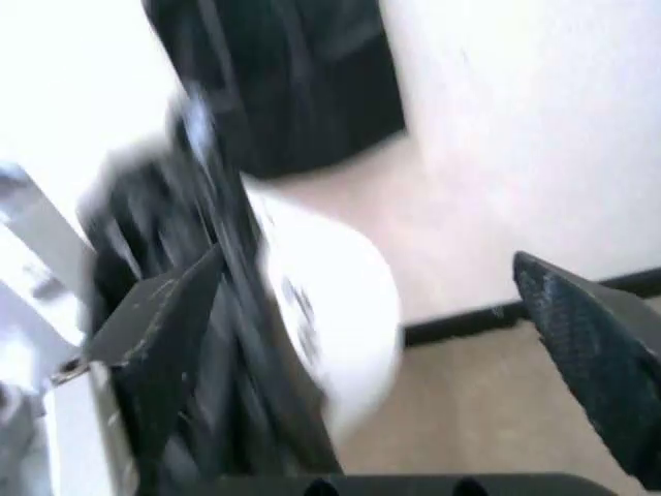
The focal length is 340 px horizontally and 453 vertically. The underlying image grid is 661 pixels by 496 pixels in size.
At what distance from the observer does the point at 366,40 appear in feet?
1.369

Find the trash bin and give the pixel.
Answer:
(331,310)
